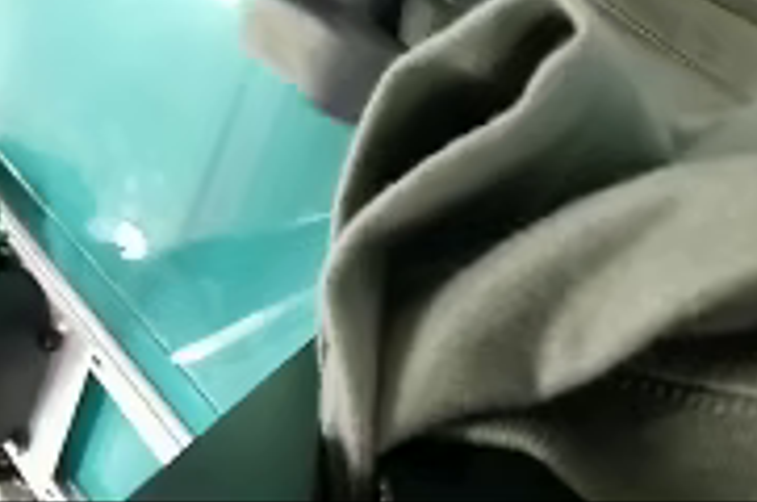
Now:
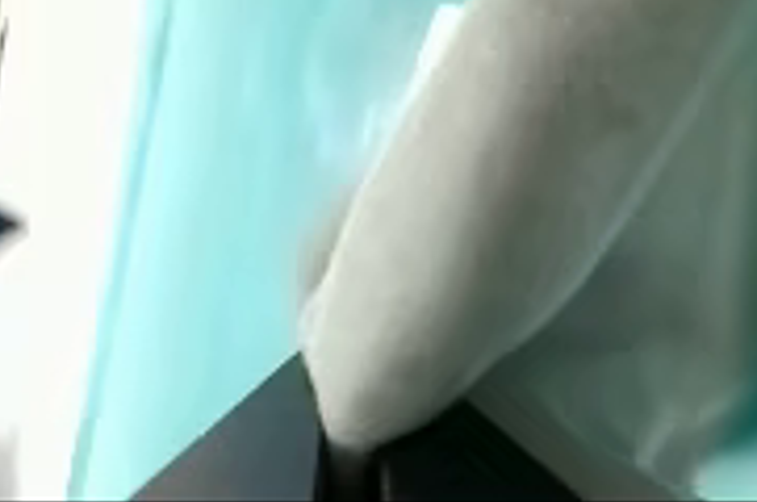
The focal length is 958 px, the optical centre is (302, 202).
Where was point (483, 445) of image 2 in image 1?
on the gripper
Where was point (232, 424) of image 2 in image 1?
on the gripper
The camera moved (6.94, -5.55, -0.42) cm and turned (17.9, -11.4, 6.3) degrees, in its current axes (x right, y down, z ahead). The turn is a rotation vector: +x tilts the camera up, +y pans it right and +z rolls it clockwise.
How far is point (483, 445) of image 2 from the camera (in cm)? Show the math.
Same point in image 1: it moves with the camera, so can't triangulate
Depth by eye ~ 14.2 cm
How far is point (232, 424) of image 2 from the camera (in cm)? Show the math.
Same point in image 1: it moves with the camera, so can't triangulate
Depth by eye ~ 15.1 cm
